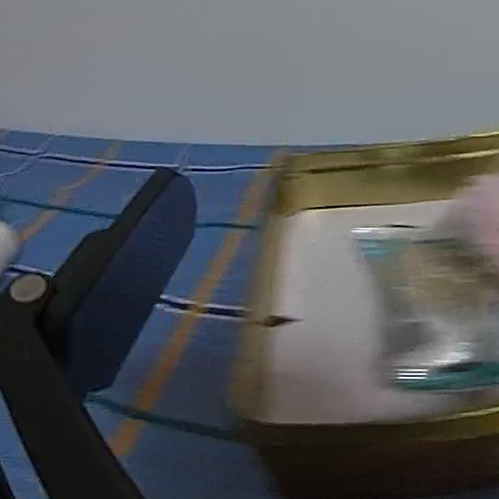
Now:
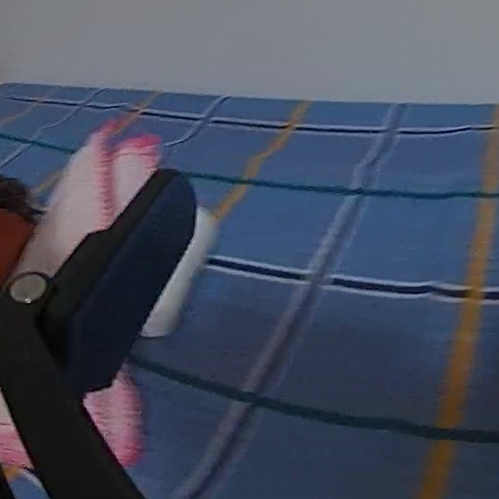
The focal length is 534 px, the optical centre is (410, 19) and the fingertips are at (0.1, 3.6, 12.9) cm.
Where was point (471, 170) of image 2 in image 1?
[232, 204]
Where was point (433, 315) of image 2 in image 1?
[157, 322]
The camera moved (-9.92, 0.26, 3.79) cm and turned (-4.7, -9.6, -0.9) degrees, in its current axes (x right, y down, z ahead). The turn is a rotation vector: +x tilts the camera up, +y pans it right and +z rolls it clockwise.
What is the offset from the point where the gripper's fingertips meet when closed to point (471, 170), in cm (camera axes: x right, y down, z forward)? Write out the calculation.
Same point in image 1: (232, 204)
Lens distortion: too large to triangulate
Depth ≈ 31.1 cm
Right of the camera ≈ 3.7 cm
Down from the camera ≈ 9.1 cm
Offset = (right, down, depth) - fingertips = (3.7, 9.1, 31.1) - (0.1, 3.6, 12.9) = (3.6, 5.5, 18.2) cm
Between the fingers? no
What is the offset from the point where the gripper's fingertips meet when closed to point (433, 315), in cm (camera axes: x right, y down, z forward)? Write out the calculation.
Same point in image 1: (157, 322)
Lens distortion: too large to triangulate
Depth ≈ 20.5 cm
Right of the camera ≈ 1.0 cm
Down from the camera ≈ 12.8 cm
Offset = (right, down, depth) - fingertips = (1.0, 12.8, 20.5) - (0.1, 3.6, 12.9) = (0.9, 9.2, 7.6) cm
Between the fingers? no
